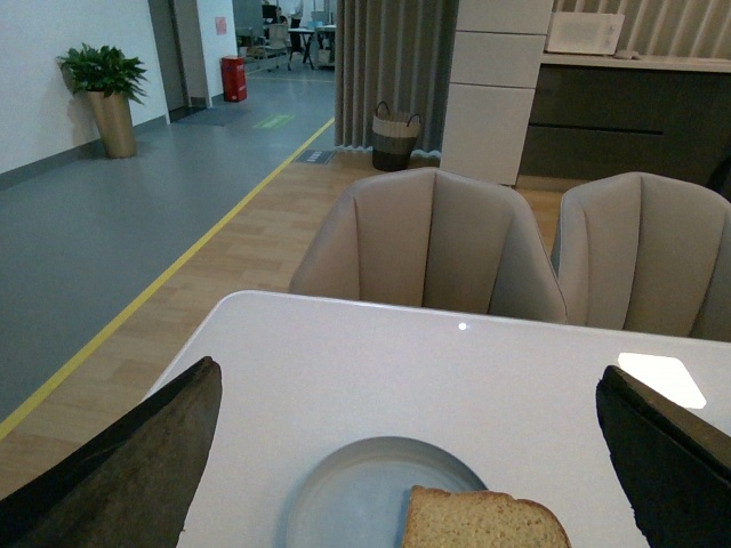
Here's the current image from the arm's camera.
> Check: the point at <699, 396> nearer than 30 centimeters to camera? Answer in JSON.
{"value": false}
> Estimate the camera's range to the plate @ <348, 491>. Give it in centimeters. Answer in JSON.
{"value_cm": 46.6}
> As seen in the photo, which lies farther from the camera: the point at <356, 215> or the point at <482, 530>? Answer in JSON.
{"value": "point at <356, 215>"}
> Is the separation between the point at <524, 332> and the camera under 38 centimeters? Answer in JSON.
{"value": false}
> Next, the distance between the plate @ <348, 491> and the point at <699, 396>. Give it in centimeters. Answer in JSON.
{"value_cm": 48.9}
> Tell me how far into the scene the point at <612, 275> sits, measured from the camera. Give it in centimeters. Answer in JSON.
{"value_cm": 85.6}
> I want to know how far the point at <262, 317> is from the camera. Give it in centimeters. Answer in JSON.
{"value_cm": 75.3}
